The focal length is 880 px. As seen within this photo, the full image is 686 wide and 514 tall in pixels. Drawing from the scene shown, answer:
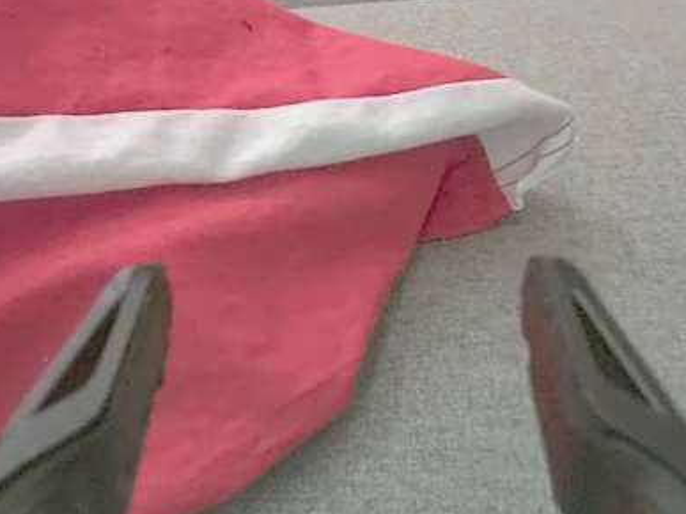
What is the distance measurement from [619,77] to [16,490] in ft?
1.02

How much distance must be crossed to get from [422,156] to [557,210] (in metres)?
0.06

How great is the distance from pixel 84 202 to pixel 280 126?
51 millimetres

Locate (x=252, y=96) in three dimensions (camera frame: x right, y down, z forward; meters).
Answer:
(-0.023, -0.041, 0.222)

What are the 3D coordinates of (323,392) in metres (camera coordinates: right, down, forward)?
(-0.005, 0.031, 0.200)

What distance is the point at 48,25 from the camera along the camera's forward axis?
0.20 metres

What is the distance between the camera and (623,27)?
38.5 cm

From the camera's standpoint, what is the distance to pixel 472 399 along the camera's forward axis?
21.2cm

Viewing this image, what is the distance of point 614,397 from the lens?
84mm

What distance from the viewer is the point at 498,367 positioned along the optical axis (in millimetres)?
218

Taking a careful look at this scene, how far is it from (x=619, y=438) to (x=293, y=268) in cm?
13.9

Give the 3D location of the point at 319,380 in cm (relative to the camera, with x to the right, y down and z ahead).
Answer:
(-0.5, 2.8, 20.1)

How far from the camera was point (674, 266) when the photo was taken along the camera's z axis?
244 mm

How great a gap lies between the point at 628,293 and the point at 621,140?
0.08m

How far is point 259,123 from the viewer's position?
21.5cm

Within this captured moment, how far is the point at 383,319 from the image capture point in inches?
9.19

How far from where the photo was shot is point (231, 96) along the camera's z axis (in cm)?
22.0
